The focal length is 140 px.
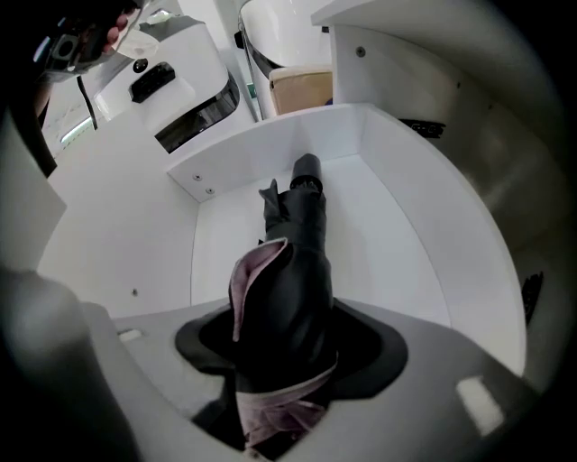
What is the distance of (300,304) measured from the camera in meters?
0.078

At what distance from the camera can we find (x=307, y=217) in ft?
0.368

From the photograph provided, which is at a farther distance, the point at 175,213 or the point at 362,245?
the point at 175,213

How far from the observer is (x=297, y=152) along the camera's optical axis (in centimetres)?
17.5

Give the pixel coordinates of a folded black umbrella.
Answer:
(302, 270)

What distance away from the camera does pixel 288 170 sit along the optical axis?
0.650ft

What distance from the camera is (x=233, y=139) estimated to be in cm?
14.2

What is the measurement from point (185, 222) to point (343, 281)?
0.731 ft

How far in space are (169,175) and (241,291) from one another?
202 millimetres

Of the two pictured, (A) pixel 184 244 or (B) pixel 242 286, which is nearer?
(B) pixel 242 286

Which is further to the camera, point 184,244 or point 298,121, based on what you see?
point 184,244

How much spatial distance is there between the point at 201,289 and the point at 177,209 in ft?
0.383

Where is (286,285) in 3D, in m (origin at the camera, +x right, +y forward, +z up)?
(-0.002, 0.083, -0.035)

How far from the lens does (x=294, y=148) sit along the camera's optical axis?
0.558 ft

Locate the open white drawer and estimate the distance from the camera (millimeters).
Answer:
[397, 235], 124 millimeters

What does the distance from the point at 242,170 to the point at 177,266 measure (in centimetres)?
15.9

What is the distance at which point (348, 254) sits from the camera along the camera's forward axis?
131 mm

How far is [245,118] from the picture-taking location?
0.407 metres

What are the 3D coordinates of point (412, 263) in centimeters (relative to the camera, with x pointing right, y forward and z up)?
(12.7, 11.0, -3.4)
